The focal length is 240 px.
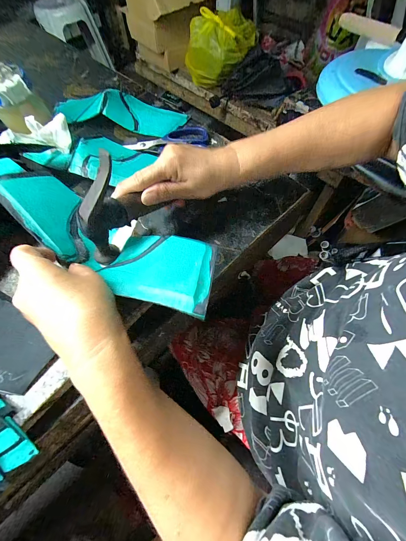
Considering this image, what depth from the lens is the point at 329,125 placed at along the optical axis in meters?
0.266

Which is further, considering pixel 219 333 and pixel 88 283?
pixel 219 333

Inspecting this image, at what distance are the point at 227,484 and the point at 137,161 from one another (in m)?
0.419

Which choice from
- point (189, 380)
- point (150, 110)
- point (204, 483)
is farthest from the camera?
point (189, 380)

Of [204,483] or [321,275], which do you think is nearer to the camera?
[204,483]

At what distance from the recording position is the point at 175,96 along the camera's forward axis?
120.8 cm

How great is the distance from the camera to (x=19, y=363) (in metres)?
0.231

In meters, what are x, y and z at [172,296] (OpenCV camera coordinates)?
(-0.025, 0.022, 0.198)

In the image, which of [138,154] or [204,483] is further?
[138,154]

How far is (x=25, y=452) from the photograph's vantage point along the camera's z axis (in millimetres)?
208

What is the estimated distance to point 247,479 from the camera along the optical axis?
0.207m

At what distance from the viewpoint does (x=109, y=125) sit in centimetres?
43.1

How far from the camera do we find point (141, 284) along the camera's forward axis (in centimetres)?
21.6

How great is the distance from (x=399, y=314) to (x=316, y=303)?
12.5 centimetres

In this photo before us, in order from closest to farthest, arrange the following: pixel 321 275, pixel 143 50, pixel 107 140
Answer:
pixel 321 275
pixel 107 140
pixel 143 50

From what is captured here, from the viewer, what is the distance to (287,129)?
0.923 feet

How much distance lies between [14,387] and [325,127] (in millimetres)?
417

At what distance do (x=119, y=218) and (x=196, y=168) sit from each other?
0.330 feet

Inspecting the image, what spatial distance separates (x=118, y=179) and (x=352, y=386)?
1.262ft

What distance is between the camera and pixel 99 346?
175 mm

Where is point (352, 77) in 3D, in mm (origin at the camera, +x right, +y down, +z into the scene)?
(340, -440, 542)

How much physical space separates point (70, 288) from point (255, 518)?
225 mm

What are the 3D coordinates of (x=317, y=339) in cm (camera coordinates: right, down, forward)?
(13.0, 7.8, 26.9)
